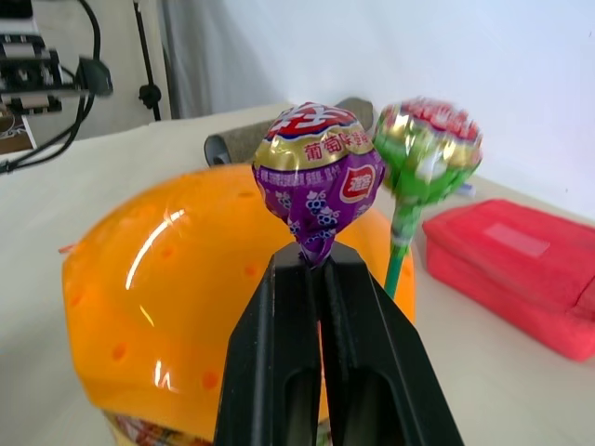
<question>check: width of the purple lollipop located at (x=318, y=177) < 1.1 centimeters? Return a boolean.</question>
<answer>False</answer>
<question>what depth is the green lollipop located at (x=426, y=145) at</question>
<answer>Roughly 8.4 centimeters</answer>
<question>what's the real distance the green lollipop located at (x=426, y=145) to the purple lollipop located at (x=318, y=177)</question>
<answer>Roughly 2.9 centimeters</answer>
